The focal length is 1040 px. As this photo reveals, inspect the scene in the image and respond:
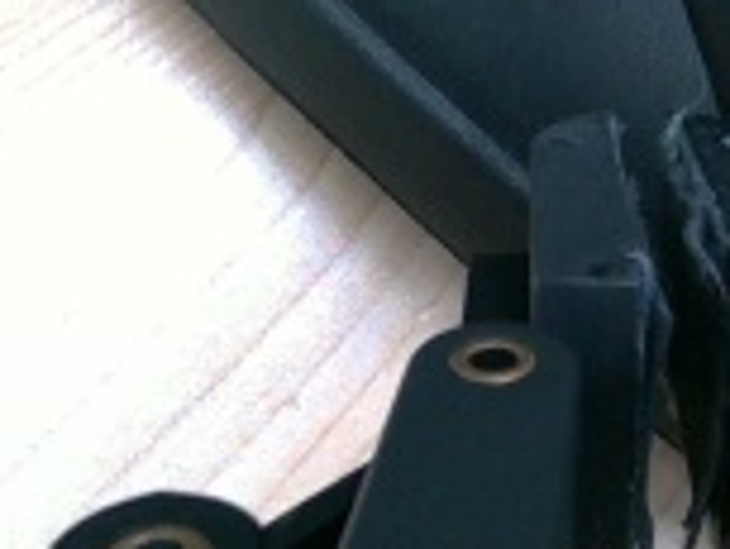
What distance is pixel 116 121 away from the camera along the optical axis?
138 mm

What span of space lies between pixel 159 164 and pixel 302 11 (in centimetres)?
2.9

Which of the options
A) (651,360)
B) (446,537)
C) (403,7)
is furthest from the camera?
(403,7)

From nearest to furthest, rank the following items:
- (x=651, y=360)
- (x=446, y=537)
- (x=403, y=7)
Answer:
(x=446, y=537) → (x=651, y=360) → (x=403, y=7)

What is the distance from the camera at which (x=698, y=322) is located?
8.1 cm

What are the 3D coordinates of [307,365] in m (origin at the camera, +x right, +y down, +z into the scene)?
(-0.007, 0.011, 0.134)

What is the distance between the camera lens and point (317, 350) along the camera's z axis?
0.134 meters

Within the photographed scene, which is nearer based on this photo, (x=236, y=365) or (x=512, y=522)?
(x=512, y=522)

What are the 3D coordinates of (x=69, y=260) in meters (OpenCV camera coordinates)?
(-0.035, -0.002, 0.134)

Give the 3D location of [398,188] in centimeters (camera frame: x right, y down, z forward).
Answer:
(0.5, -1.1, 13.4)

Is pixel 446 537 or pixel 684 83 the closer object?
pixel 446 537

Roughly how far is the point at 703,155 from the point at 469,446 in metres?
0.039

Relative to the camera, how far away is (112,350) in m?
0.132

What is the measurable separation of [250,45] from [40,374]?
0.156 feet

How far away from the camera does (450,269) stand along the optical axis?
0.138 metres

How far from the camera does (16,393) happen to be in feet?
0.428

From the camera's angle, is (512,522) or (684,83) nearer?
(512,522)

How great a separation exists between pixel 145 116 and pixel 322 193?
0.024 m

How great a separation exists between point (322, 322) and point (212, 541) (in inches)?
2.81

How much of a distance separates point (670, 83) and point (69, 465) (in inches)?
3.34

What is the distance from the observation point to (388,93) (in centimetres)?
11.2

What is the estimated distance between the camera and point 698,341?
0.081m

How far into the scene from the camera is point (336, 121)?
5.36 inches
